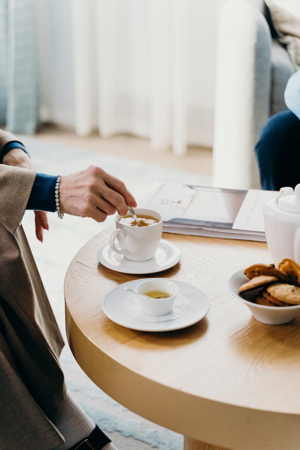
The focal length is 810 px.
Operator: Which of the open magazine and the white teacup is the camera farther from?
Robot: the open magazine
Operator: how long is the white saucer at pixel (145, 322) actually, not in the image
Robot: 0.18 m
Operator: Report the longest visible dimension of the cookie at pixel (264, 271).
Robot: 0.07 m
